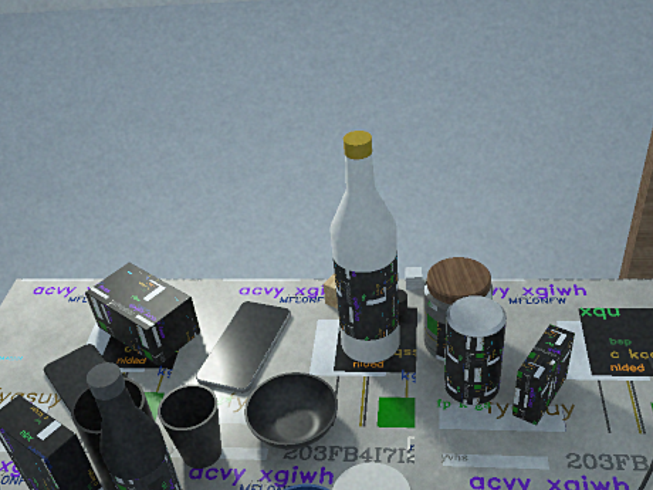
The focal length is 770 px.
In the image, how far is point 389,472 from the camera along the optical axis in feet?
2.729

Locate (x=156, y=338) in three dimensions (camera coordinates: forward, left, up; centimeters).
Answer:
(97.8, 21.7, -12.0)

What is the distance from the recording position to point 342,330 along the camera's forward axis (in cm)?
96.5

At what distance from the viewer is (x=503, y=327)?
32.98 inches

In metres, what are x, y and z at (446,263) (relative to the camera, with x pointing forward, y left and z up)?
(0.937, -0.146, -0.023)

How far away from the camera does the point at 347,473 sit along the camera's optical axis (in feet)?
2.740

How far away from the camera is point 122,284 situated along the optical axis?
40.71 inches

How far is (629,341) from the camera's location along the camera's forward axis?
96.3 cm

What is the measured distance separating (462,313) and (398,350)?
0.511 feet

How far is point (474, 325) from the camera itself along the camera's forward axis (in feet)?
2.742

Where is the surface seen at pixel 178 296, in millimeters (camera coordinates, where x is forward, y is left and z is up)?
(1005, 194, -68)

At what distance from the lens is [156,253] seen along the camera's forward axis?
256.2 centimetres

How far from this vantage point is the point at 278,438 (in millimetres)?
882
